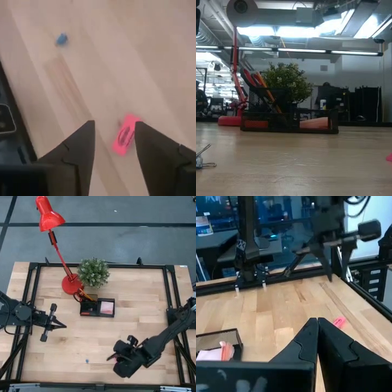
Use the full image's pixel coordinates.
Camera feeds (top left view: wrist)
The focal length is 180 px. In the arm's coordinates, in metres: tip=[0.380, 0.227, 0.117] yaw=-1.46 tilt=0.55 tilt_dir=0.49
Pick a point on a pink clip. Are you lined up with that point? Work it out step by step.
Pink clip: at (124, 134)
Going straight down, the gripper lands at: (128, 126)
Gap right in the image ≈ -0.005 m
Gap up in the image ≈ -0.010 m
Image right, in the arm's axes = (cos(yaw), sin(yaw)) = (cos(-1.46), sin(-1.46)) = (0.111, -0.994)
Image up, in the arm's axes = (-sin(yaw), cos(yaw)) = (0.994, 0.111)
Move = gap right * image right + gap up * image up = -0.005 * (0.111, -0.994) + (-0.010) * (0.994, 0.111) = (-0.010, 0.004) m
Target = tip + move = (0.380, 0.227) + (-0.010, 0.004) = (0.370, 0.231) m
Length of the move = sqrt((-0.010)^2 + 0.004^2) = 0.011 m
Lined up (within 0.02 m)? 0.011 < 0.02, so yes
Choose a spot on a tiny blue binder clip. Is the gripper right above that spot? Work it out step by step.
Tiny blue binder clip: at (61, 38)
Going straight down, the gripper lands at: (128, 126)
Gap right in the image ≈ -0.092 m
Gap up in the image ≈ 0.125 m
Image right, in the arm's axes = (cos(yaw), sin(yaw)) = (cos(-1.46), sin(-1.46)) = (0.111, -0.994)
Image up, in the arm's axes = (-sin(yaw), cos(yaw)) = (0.994, 0.111)
Move = gap right * image right + gap up * image up = -0.092 * (0.111, -0.994) + 0.125 * (0.994, 0.111) = (0.114, 0.105) m
Target = tip + move = (0.380, 0.227) + (0.114, 0.105) = (0.494, 0.332) m
Length of the move = sqrt(0.114^2 + 0.105^2) = 0.155 m
Lined up (within 0.02 m)? 0.155 >= 0.02, so no
